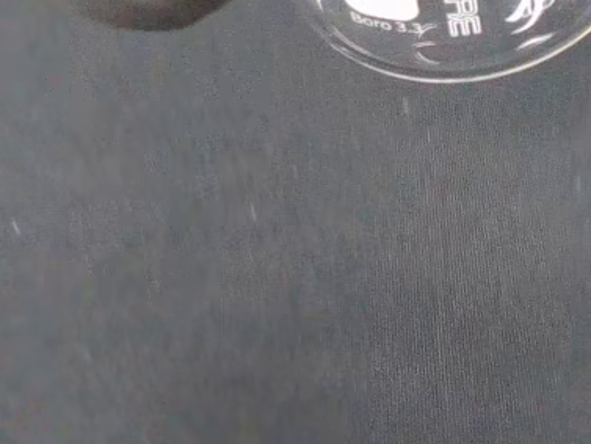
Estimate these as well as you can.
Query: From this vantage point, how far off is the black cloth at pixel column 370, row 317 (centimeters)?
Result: 21.2
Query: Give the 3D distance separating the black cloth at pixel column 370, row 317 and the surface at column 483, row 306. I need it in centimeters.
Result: 2.5
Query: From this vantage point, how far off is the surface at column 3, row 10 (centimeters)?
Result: 28.7
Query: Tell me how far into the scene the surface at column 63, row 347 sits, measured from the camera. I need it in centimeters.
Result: 22.1
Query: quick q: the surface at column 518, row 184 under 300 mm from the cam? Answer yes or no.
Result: yes
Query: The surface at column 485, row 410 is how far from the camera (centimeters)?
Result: 19.7
